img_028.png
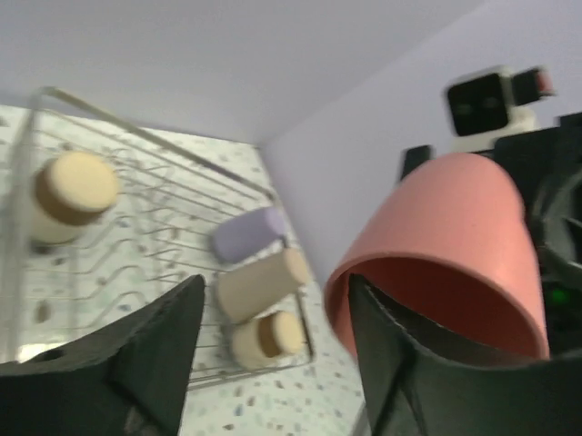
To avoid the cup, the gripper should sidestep left.
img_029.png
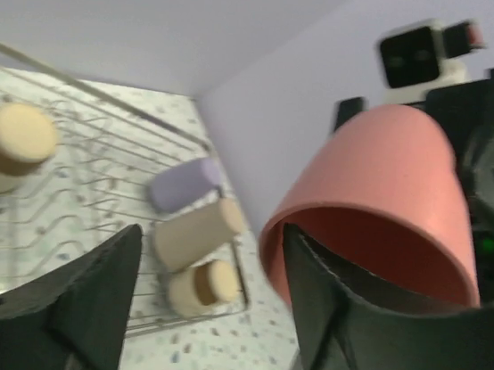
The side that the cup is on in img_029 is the right.
